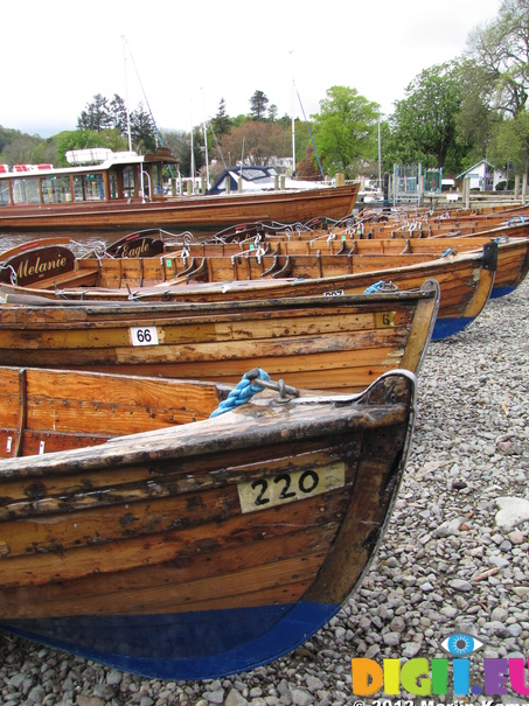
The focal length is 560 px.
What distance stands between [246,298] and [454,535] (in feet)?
12.5

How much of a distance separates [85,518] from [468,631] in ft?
6.92

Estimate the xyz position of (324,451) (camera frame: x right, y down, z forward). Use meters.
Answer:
(0.25, 0.41, 2.35)

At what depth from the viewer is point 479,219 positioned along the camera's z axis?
16533 millimetres

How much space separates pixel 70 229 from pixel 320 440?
910 inches

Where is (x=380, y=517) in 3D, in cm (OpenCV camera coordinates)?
(52, 73, 251)

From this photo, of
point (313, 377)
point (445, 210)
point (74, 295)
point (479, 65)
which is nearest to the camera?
point (313, 377)

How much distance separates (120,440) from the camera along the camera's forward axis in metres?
2.49

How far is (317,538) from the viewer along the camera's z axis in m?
2.54

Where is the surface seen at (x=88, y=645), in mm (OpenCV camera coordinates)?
(-881, 1465, 2834)

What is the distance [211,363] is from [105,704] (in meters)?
2.78

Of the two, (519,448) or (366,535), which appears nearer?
(366,535)

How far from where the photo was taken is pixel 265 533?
8.13ft

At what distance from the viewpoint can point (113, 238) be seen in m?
22.3

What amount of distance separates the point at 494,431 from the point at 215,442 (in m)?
4.10

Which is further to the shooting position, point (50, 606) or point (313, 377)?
point (313, 377)

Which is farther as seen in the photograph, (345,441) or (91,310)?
(91,310)

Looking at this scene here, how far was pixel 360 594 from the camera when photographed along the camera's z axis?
335 cm

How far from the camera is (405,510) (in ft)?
13.9

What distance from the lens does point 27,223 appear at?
934 inches

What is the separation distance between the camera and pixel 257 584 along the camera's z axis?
261 centimetres

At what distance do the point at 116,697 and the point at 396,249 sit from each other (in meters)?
9.58

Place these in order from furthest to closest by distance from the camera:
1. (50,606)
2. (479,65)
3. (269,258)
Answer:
1. (479,65)
2. (269,258)
3. (50,606)
